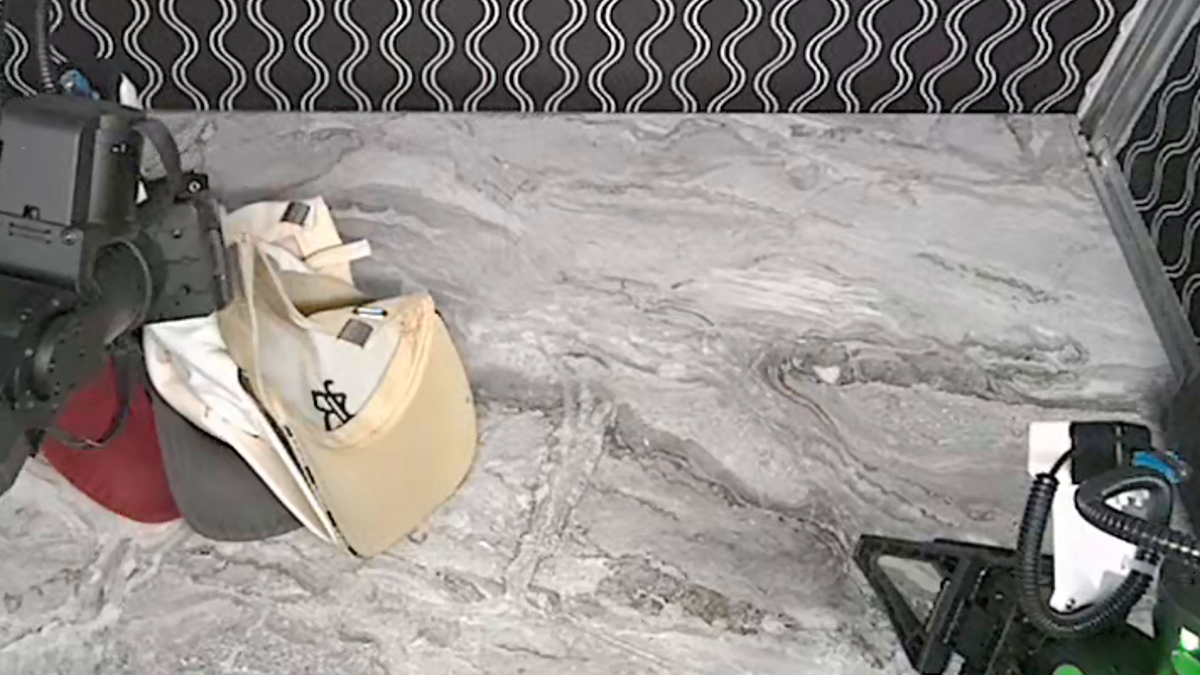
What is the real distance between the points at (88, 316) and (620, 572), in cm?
52.8
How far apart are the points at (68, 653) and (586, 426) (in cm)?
42.8
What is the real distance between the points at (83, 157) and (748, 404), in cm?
64.9
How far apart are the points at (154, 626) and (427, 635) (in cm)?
19.8
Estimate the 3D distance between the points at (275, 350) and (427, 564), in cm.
19.7
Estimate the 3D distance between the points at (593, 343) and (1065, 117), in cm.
56.2
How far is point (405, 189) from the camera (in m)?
1.180
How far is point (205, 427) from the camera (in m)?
0.877
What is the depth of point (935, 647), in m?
0.608
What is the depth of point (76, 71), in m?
0.663
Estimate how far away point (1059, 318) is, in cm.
109.1
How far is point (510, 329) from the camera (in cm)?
107.9
